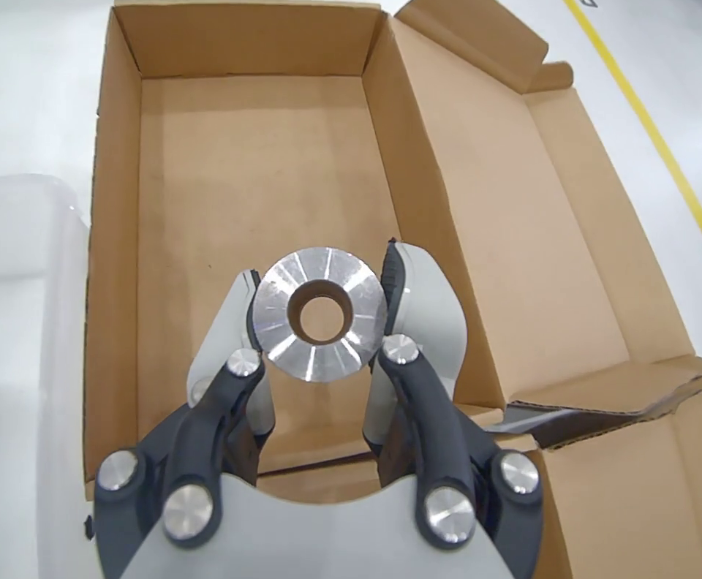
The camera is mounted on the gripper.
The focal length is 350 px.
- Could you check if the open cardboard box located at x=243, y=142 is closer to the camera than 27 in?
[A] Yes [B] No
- A
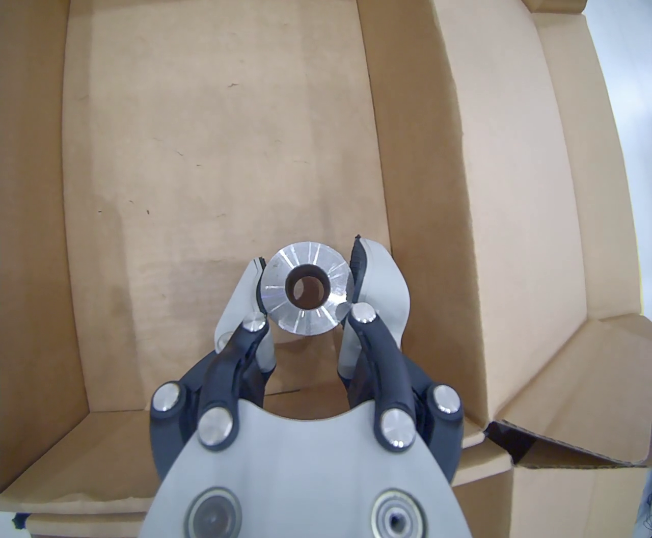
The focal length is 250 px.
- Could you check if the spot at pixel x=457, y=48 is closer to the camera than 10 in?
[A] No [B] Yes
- B
